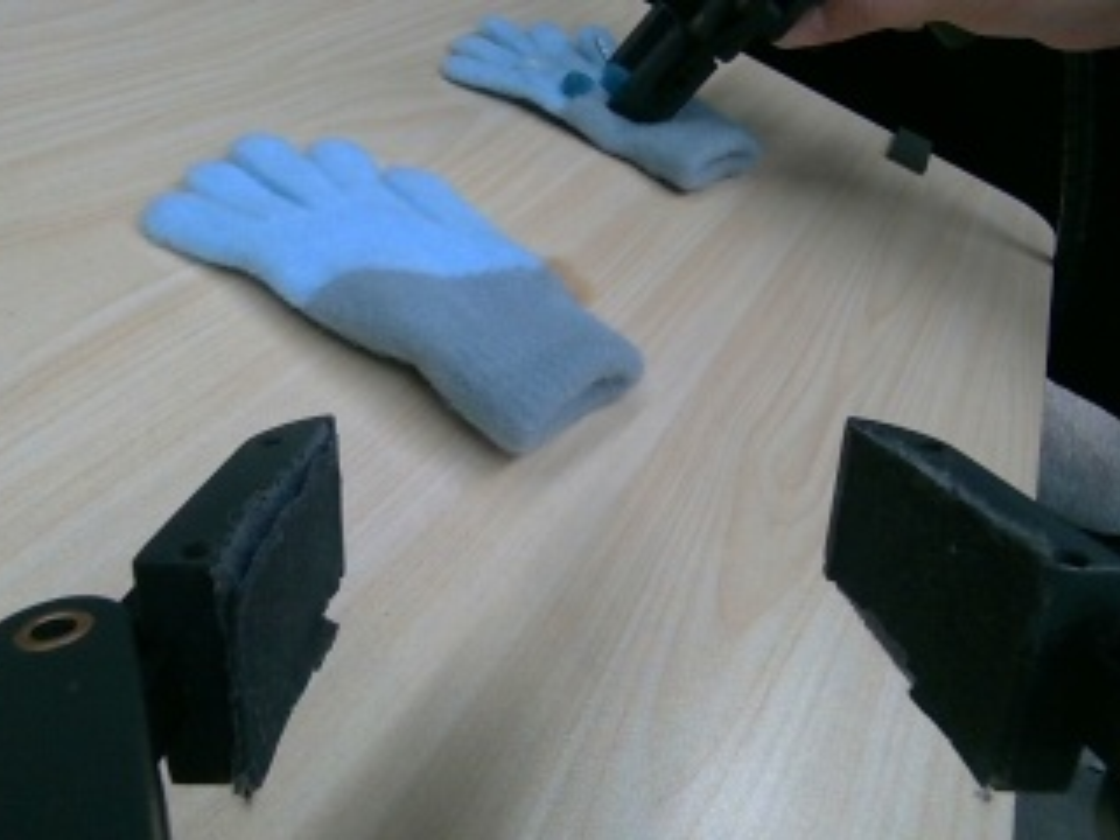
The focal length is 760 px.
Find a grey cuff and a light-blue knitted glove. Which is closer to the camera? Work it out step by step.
Grey cuff: at (519, 358), depth ≈ 17.7 cm
Light-blue knitted glove: at (358, 236), depth ≈ 20.5 cm
Comparison: 17.7 < 20.5
Closer to the camera: grey cuff
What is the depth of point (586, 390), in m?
0.189
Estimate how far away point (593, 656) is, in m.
0.154
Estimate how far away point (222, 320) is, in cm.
18.7
